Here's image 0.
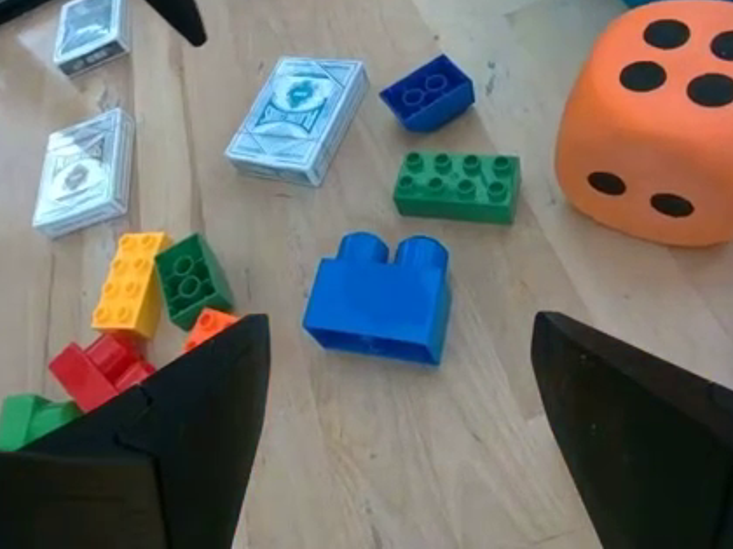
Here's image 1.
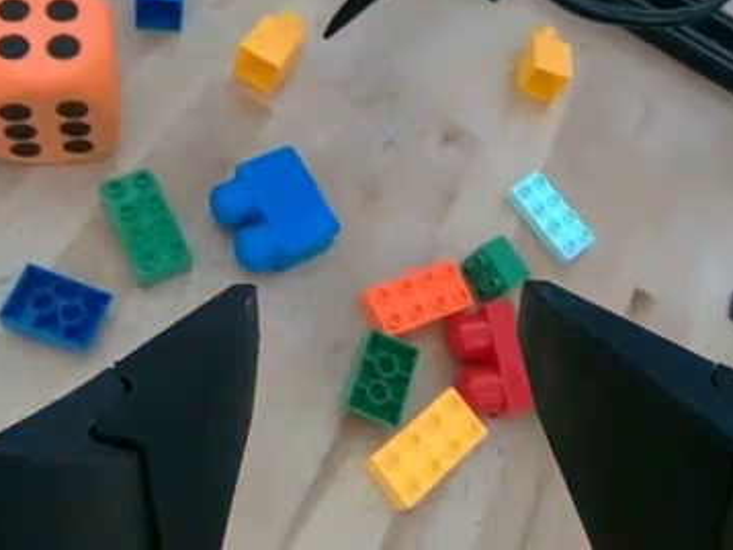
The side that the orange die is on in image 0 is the right.
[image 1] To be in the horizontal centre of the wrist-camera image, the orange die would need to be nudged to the right.
